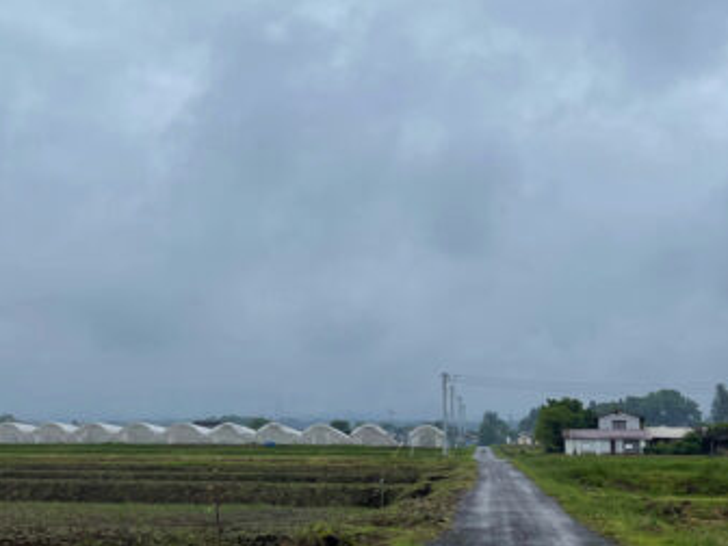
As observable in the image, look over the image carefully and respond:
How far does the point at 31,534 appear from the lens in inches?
1298

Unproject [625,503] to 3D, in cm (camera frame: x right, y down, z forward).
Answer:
(1393, 1264, 5203)

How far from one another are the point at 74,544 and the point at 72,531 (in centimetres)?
323

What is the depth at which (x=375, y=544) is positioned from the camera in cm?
2997

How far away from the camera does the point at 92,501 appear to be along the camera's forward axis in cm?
5421

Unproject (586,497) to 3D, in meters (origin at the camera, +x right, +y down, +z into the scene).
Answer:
(12.53, 13.02, 54.85)

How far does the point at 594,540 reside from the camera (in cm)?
3168

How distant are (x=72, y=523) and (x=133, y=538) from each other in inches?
290

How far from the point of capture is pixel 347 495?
5813cm

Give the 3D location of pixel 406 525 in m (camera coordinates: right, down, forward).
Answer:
(1.50, 9.84, 36.00)

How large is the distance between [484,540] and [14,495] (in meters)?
36.8

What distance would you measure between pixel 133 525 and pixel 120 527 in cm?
139

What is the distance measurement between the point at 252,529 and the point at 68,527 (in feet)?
24.4

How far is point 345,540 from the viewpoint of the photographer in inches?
1272

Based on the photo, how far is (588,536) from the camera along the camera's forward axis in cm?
3305

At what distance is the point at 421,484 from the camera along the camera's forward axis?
64094 millimetres

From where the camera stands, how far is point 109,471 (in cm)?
7585

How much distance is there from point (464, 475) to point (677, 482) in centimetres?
1619
